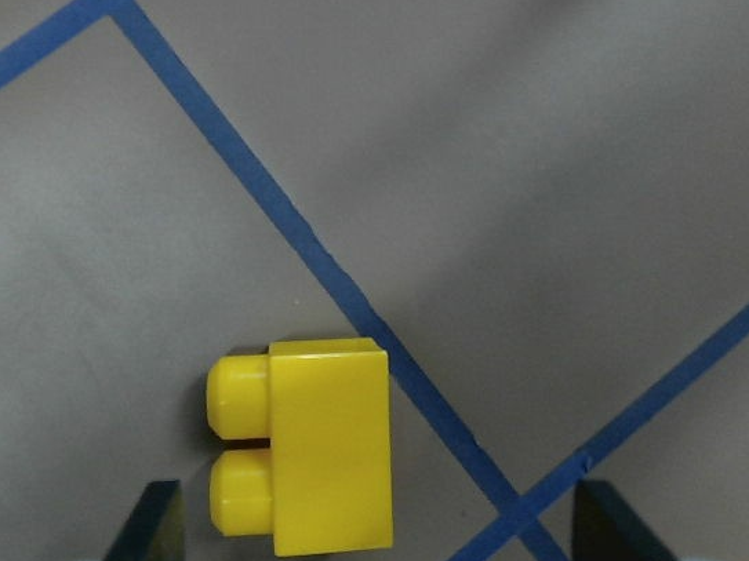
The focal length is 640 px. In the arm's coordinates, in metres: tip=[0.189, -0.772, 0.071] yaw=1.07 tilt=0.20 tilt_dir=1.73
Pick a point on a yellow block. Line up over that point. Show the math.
Yellow block: pixel (312, 396)
Going straight down, the gripper lands at: (354, 445)
Gap right in the image ~ -0.013 m
Gap up in the image ~ 0.016 m
Image right, in the arm's axes = (cos(yaw), sin(yaw)) = (cos(1.07), sin(1.07)) = (0.480, 0.877)
Image up, in the arm's axes = (-sin(yaw), cos(yaw)) = (-0.877, 0.480)
Move = gap right * image right + gap up * image up = -0.013 * (0.480, 0.877) + 0.016 * (-0.877, 0.480) = (-0.020, -0.004) m
Target = tip + move = (0.189, -0.772) + (-0.020, -0.004) = (0.169, -0.776) m
Distance to move = sqrt((-0.020)**2 + (-0.004)**2) = 0.02040 m
Lined up before the move (within 0.02 m)? 0.02040 >= 0.02, so no
